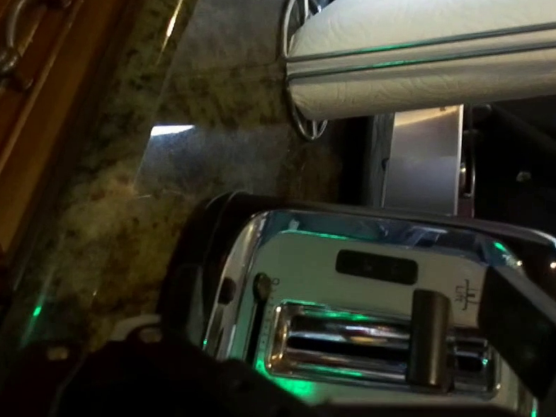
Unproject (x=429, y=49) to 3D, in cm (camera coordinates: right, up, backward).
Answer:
(10.5, 11.0, -37.6)

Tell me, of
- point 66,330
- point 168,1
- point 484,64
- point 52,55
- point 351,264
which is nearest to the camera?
point 66,330

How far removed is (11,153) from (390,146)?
1.205 ft

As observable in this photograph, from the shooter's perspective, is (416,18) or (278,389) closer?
(278,389)

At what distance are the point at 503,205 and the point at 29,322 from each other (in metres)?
0.753

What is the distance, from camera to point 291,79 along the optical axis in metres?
0.419

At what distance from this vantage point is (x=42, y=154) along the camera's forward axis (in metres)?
0.285

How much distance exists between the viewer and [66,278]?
213mm

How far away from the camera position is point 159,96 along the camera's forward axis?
0.266 metres

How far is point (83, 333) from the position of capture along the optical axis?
21.4 cm

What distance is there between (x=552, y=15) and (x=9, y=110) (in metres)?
0.348

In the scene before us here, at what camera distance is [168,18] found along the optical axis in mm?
281

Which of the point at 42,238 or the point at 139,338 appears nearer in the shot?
the point at 139,338

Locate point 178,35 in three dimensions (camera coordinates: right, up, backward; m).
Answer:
(-0.054, 0.094, -0.283)

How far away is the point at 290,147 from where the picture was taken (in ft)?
1.413

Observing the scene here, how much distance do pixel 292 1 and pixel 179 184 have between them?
8.51 inches

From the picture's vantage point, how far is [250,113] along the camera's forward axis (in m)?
0.360

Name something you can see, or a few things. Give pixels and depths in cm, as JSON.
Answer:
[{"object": "paper towel roll", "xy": [457, 49], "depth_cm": 36.9}, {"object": "dark lever", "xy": [429, 340], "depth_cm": 20.8}]
